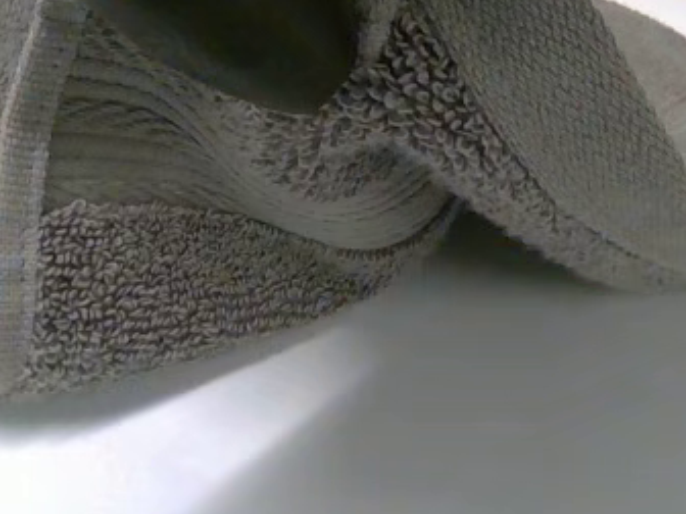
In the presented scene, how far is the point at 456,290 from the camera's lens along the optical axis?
0.21 metres

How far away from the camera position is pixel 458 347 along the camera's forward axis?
0.649 ft

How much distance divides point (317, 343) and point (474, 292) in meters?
0.05

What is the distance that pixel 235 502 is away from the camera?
0.528 ft

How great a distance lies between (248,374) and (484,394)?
5.4 centimetres

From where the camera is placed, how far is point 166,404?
0.573ft

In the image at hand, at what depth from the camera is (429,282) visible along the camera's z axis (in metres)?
0.21

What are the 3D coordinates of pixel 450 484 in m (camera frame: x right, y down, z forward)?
(0.022, 0.045, 0.167)

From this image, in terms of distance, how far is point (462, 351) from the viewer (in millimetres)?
197

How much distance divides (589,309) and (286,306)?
0.08 m

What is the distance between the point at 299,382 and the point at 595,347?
7.6cm

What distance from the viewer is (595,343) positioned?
0.670ft

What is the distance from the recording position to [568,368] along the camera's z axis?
19.6 centimetres

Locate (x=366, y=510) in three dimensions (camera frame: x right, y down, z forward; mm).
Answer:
(5, 48, 161)

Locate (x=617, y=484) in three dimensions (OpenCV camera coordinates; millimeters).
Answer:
(58, 48, 171)

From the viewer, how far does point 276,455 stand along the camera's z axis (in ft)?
0.56

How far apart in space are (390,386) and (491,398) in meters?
0.02
